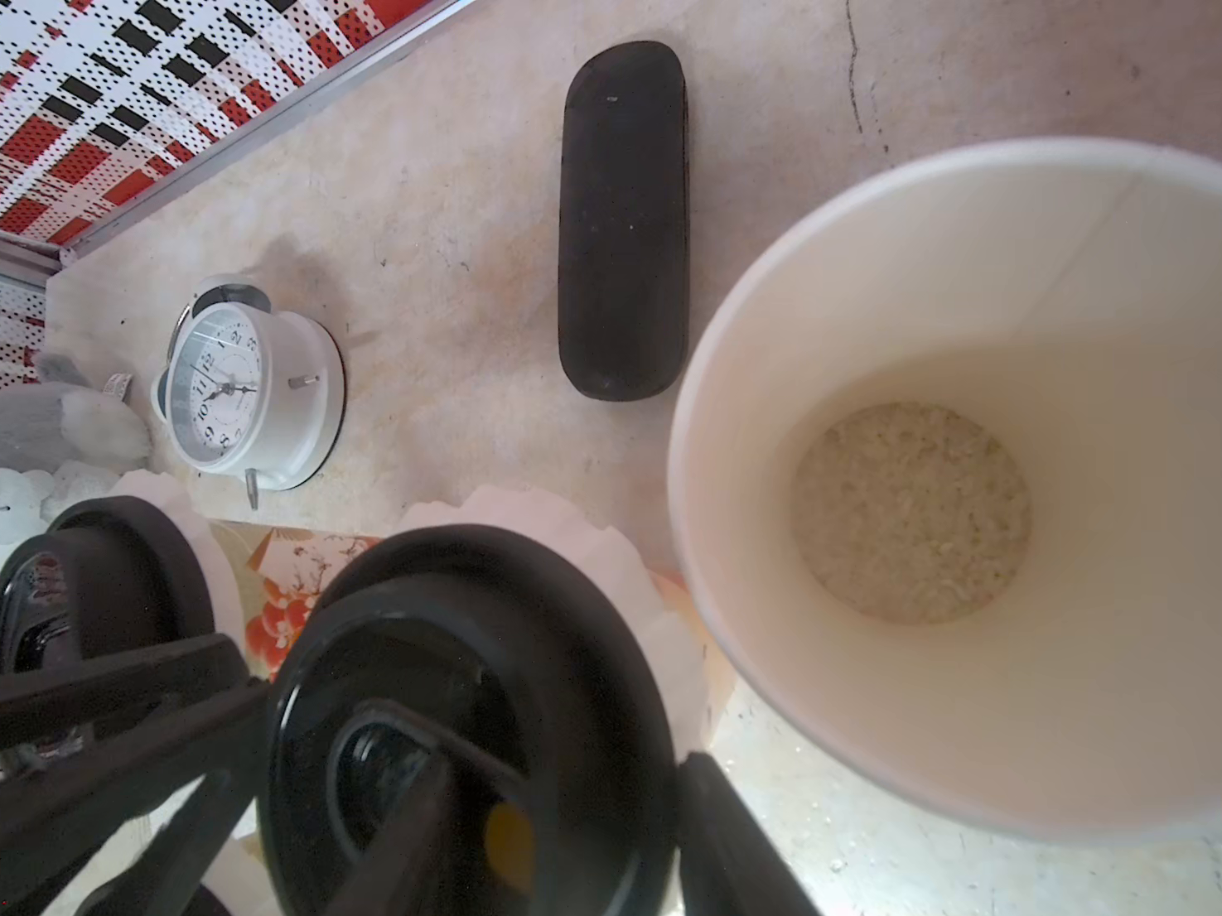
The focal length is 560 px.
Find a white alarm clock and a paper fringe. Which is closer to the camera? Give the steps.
White alarm clock: pixel (245, 388), depth ≈ 35.3 cm
Paper fringe: pixel (166, 490), depth ≈ 17.6 cm
Comparison: 17.6 < 35.3
Answer: paper fringe
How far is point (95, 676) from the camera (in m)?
0.114
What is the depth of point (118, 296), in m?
0.519
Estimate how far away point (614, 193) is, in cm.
26.4
